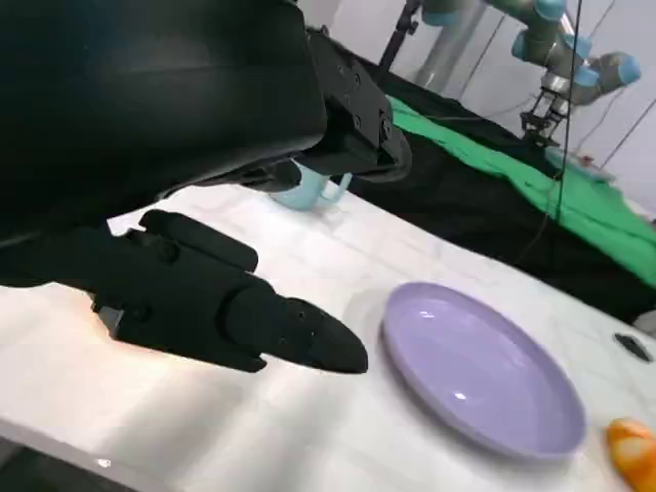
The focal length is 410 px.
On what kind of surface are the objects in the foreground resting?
A white tabletop
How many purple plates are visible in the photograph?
One
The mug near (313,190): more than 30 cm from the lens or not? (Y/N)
Y.
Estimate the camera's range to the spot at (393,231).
It's about 59.2 cm away.
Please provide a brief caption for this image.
A robot gripper above a tabletop
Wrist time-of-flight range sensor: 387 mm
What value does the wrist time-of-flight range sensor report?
The wrist time-of-flight range sensor reports 387 mm.
